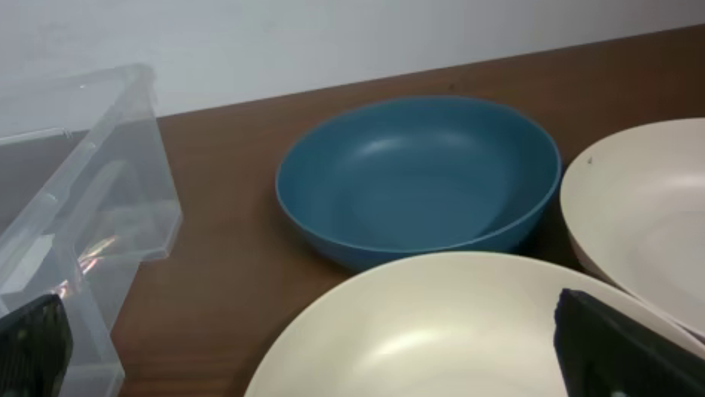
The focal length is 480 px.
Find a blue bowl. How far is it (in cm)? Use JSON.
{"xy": [421, 176], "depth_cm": 41.2}
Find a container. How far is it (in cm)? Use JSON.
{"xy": [5, 204], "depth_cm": 45.4}
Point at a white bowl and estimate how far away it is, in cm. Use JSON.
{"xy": [421, 339], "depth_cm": 26.8}
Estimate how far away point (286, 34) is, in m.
0.597
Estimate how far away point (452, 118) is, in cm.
42.8
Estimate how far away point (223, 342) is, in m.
0.305
